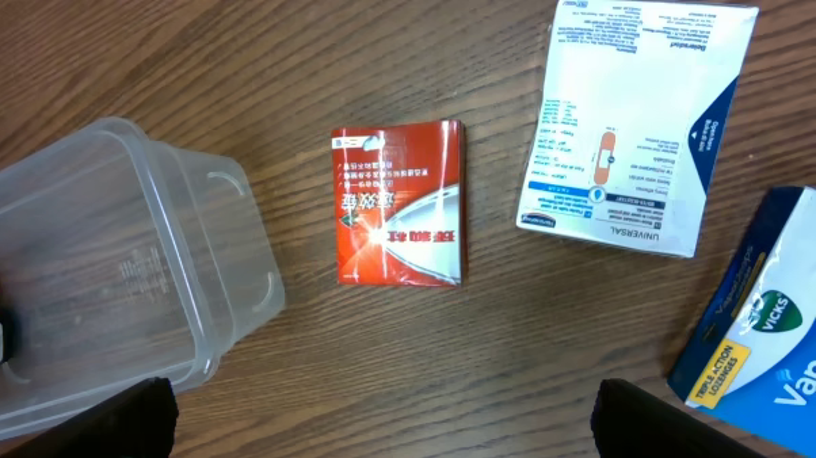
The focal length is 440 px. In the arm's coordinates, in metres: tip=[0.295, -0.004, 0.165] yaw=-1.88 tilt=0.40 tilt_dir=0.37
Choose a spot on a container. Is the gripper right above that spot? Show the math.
Container: pixel (113, 229)
Spot straight below the gripper: (449, 276)
Error right in the picture ≈ -0.257 m
Error up in the picture ≈ 0.015 m
Picture right, in the arm's axes = (cos(yaw), sin(yaw)) = (cos(-1.88), sin(-1.88)) = (-0.304, -0.953)
Picture up, in the arm's axes = (-sin(yaw), cos(yaw)) = (0.953, -0.304)
Move = error right × picture right + error up × picture up = -0.257 × (-0.304, -0.953) + 0.015 × (0.953, -0.304) = (0.092, 0.240) m
Target = tip + move = (0.295, -0.004) + (0.092, 0.240) = (0.387, 0.236) m
Length of the move = √(0.092² + 0.240²) = 0.257 m
Lined up (within 0.02 m)? 0.257 ≥ 0.02, so no
